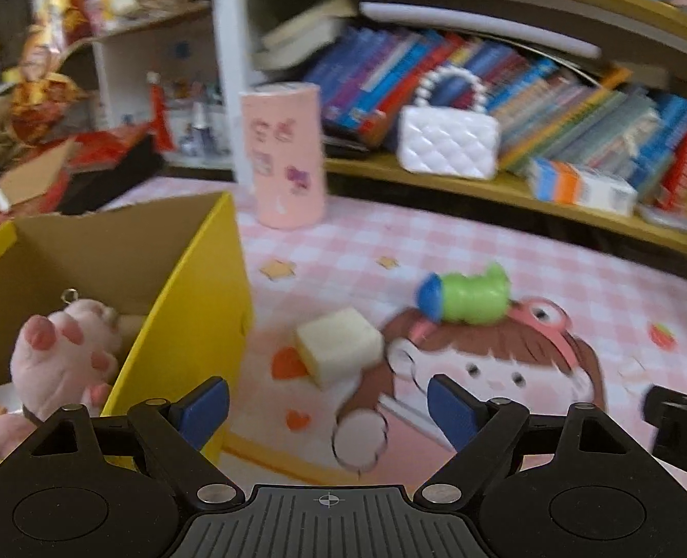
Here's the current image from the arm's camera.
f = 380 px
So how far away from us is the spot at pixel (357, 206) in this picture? around 0.485 meters
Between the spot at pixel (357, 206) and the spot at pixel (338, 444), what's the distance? around 0.326 meters
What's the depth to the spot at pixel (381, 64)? around 0.468 meters
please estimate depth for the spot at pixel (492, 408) around 0.098 meters
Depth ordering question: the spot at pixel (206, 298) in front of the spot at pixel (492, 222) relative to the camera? yes
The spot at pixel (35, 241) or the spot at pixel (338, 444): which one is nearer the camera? the spot at pixel (338, 444)
